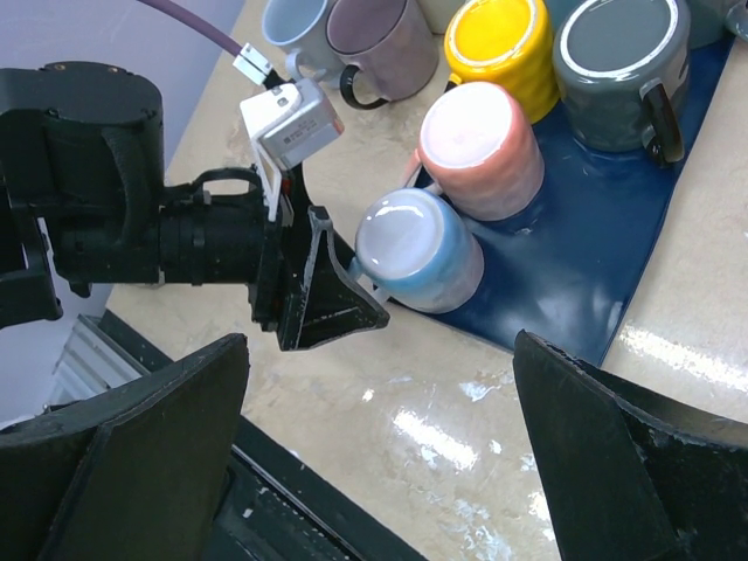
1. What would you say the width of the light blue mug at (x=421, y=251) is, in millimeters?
115mm.
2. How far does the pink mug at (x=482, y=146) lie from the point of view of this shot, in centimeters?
33.2cm.
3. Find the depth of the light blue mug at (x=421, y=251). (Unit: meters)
0.336m.
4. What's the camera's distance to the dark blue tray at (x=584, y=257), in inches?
14.4in.
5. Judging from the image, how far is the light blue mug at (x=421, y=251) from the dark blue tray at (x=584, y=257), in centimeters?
13.7cm.
